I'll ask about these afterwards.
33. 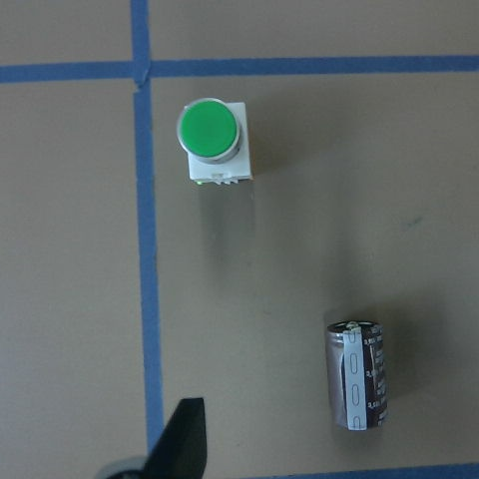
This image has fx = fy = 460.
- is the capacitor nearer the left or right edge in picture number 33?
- Right
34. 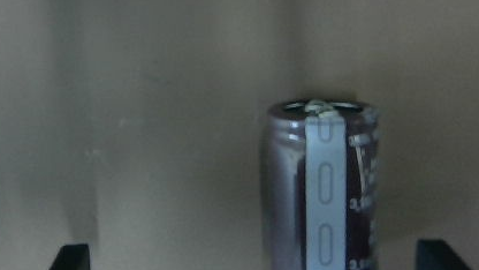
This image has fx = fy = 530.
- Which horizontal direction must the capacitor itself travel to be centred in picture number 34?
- Left
